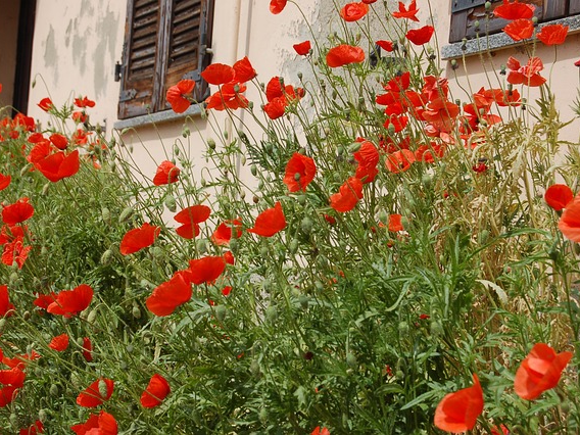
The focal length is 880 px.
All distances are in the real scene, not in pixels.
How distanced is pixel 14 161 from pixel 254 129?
4.52 feet

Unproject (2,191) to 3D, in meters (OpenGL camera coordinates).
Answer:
(-1.32, 0.12, -4.05)

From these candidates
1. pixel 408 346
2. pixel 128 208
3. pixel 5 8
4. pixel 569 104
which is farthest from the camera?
pixel 5 8

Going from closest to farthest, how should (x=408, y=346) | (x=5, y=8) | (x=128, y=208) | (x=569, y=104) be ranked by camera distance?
(x=408, y=346) < (x=128, y=208) < (x=569, y=104) < (x=5, y=8)

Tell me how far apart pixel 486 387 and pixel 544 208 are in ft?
2.97

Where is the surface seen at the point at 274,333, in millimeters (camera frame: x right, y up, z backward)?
(-38, -277, -2094)

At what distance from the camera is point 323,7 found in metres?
4.62

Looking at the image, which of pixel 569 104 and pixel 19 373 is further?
pixel 569 104

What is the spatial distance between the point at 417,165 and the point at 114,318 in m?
1.06

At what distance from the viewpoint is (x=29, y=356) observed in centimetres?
265

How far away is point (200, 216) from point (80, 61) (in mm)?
5864

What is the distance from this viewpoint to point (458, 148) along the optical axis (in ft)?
8.61

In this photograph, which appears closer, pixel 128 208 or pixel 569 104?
pixel 128 208

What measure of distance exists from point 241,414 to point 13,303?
1255 mm

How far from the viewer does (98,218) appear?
11.7 ft

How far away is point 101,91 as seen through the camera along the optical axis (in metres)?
7.40

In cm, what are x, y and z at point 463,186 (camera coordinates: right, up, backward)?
(54, 10, -271)

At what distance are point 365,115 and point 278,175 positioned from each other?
37 cm

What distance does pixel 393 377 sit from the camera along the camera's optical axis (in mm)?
2140

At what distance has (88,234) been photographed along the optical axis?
3544mm

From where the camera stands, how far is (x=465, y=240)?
232 cm

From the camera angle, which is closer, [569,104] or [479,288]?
[479,288]

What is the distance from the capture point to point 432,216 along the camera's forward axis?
2.66 m
